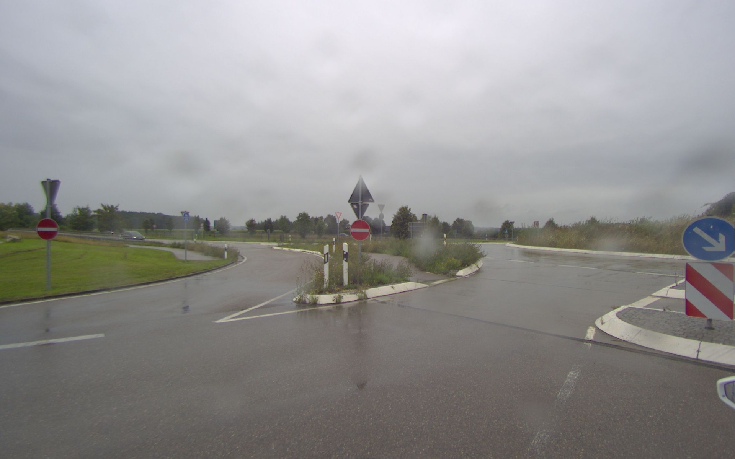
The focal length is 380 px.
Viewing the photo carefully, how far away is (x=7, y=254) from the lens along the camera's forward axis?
54.9 ft

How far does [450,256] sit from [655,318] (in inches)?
339

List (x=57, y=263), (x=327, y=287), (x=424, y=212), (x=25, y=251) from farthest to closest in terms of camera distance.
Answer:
(x=424, y=212) → (x=25, y=251) → (x=57, y=263) → (x=327, y=287)

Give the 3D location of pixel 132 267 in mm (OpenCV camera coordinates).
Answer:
(-10513, 1496, 16644)

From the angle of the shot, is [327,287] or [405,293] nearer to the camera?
[327,287]

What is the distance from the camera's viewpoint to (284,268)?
1598cm

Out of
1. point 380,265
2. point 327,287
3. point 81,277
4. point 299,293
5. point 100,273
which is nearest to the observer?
point 299,293

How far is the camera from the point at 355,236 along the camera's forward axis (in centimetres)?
1110

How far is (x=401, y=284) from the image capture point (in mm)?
10240

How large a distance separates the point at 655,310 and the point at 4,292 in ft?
44.5

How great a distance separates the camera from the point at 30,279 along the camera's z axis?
11.8 meters

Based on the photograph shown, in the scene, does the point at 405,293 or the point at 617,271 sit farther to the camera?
the point at 405,293

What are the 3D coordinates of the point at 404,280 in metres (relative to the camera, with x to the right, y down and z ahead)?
(0.93, 1.28, 10.41)

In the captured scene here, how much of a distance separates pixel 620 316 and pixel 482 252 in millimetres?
11864

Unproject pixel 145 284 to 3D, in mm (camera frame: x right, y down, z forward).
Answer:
(-7062, 1582, 11826)

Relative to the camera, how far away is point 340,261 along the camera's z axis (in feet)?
34.6

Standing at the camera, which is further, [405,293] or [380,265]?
[380,265]

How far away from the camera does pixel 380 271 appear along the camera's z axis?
1110 centimetres

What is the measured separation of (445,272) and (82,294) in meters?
10.5

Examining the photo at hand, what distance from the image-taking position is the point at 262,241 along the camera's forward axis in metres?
51.0

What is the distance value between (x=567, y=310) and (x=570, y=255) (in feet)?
72.3

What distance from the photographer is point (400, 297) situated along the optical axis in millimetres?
10067

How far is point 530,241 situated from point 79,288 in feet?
96.5
